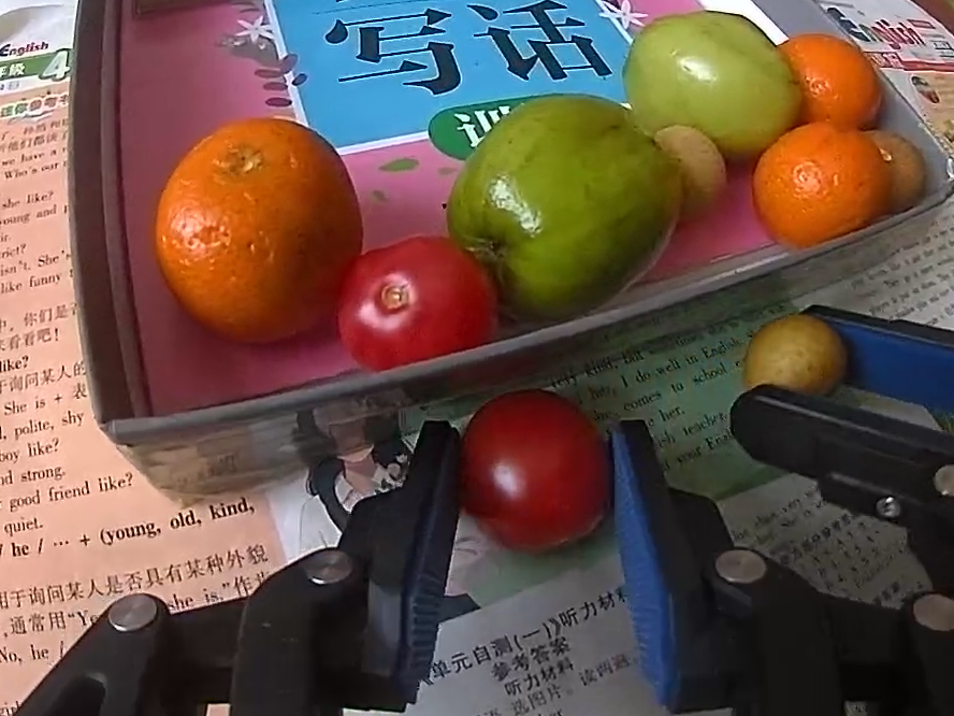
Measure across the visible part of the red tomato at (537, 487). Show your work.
Actual size ≈ 3.0 cm
Endpoints: (537, 390), (537, 553)
Size in pixels = 553 - 390 = 163 px
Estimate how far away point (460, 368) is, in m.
0.099
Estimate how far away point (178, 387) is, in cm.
11.0
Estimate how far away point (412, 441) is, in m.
0.129
